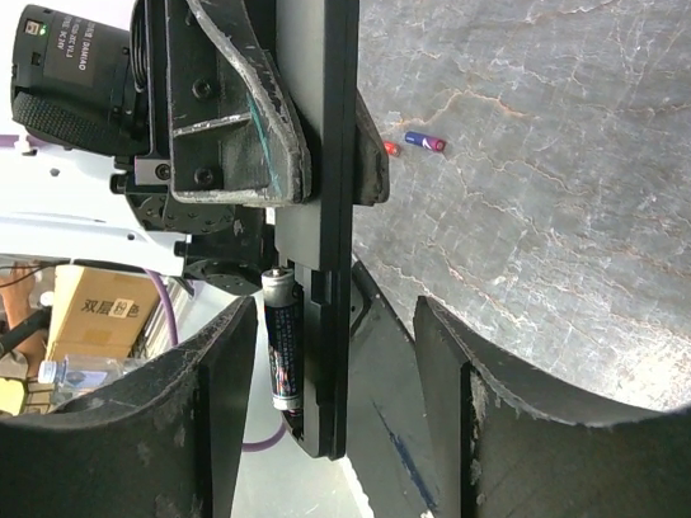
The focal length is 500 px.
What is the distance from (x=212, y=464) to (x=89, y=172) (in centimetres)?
25.7

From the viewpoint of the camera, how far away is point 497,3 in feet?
1.280

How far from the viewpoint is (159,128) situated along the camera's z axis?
0.596 feet

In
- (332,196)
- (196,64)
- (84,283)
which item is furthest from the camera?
(84,283)

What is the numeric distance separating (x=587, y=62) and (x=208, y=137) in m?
0.267

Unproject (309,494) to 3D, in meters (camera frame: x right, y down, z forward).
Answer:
(-0.033, 0.216, 0.459)

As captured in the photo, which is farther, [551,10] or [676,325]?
[551,10]

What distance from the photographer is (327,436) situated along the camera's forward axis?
0.137 m

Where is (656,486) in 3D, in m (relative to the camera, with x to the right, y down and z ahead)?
(0.027, 0.019, 0.043)

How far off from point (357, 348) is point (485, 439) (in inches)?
14.52

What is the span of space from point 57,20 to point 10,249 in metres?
0.218

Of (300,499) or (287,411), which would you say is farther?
(300,499)

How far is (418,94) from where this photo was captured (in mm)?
448

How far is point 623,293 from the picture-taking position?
276mm

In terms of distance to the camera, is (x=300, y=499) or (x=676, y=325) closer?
(x=676, y=325)

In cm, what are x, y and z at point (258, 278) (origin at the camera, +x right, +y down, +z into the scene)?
(-7.8, 1.7, 44.7)

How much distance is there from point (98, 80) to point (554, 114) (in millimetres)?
277

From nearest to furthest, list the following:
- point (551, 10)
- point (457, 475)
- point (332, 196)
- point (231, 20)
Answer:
point (457, 475) < point (332, 196) < point (231, 20) < point (551, 10)

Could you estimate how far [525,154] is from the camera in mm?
344

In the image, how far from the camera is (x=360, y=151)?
11.8 centimetres

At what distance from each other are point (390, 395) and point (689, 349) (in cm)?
21.5

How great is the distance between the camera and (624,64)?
0.977ft

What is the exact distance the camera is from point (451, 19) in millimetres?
431
